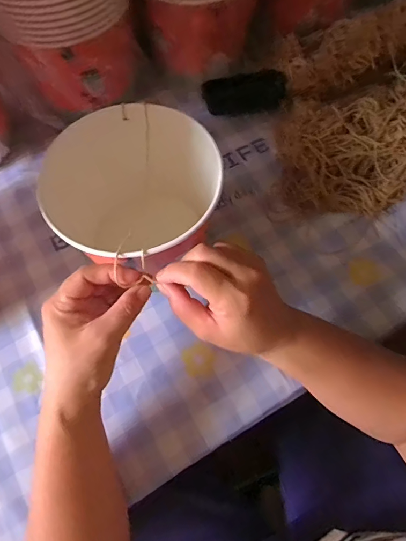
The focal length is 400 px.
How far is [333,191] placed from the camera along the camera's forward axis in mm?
482

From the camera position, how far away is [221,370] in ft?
1.381

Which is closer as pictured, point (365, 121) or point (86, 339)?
point (86, 339)

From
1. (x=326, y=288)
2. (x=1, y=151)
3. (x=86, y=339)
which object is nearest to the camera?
(x=86, y=339)

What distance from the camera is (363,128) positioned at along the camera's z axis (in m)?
0.485

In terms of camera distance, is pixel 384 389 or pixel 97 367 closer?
pixel 97 367

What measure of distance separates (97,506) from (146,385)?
118 millimetres

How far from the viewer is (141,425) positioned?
40.3 cm

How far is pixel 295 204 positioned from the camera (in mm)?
489

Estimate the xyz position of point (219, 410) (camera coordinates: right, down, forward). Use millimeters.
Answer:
(16, 143, 406)

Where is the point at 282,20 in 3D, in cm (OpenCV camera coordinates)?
(11.6, -36.3, 57.3)

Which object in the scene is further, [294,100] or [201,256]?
[294,100]

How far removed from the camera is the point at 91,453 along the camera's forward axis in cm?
33.1

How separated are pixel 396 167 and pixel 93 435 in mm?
453

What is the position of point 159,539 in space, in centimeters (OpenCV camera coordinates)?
(-5.4, 33.1, 49.1)

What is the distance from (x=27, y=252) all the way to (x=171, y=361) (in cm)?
21.8

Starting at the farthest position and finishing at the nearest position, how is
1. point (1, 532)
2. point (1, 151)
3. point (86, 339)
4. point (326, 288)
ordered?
point (1, 151) → point (326, 288) → point (1, 532) → point (86, 339)

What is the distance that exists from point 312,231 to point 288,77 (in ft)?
0.745

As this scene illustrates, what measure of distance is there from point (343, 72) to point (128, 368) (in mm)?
458

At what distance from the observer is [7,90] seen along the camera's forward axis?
18.86 inches

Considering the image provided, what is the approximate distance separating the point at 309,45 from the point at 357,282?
0.333 m

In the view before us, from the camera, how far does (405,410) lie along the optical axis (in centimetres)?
37.5

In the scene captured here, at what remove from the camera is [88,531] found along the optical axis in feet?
1.033
